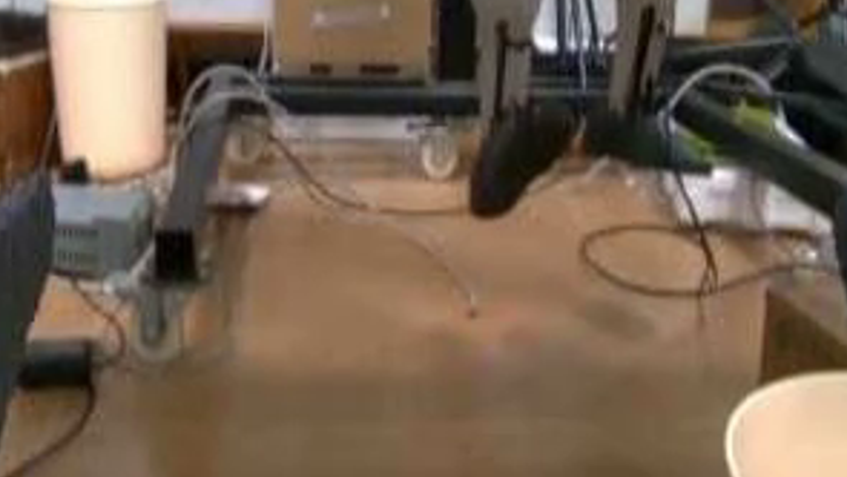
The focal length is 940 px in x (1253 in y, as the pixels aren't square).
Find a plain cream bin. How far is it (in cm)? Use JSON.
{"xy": [104, 27], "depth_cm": 178.0}
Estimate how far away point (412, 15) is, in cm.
208.9
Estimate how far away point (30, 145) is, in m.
1.926
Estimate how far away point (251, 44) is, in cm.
233.5
